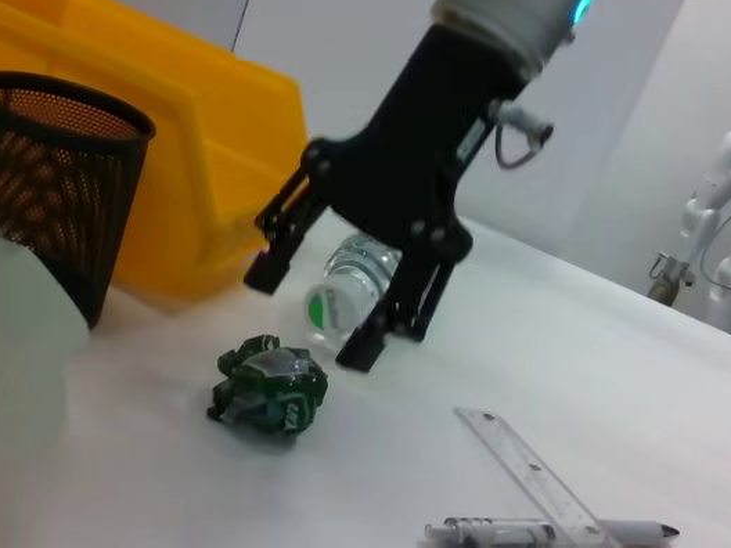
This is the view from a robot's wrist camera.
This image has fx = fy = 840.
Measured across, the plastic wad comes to 5.1 cm.
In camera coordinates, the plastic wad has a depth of 37.1 cm.
